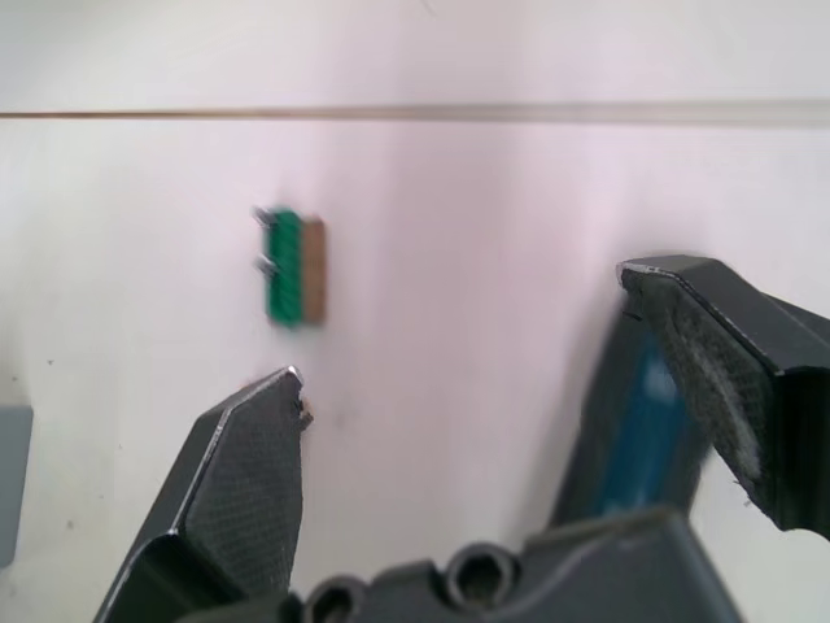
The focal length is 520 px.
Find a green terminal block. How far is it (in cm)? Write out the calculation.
Pixel: (292, 262)
Opposite edges: (290, 210), (296, 325)
Apparent size = √((296 − 290)² + (325 − 210)²) = 115 px
Physical size ≈ 4.0 cm
Distance = focal length × physical size / apparent size = 520 × 4.0 / 115 = 18.1 cm
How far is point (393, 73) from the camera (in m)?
0.17
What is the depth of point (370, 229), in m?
0.17
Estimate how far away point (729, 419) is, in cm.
7.1
